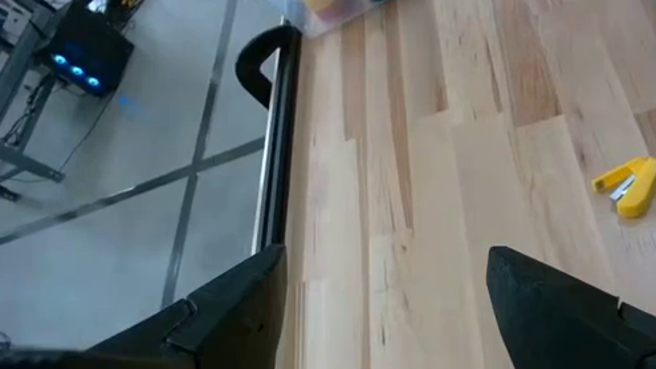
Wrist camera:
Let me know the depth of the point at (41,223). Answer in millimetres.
2913 mm
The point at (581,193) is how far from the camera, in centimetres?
29.7 cm
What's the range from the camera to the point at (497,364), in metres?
0.277 m
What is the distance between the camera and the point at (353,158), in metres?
0.438 m
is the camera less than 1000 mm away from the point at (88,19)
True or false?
false
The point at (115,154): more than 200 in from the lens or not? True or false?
false
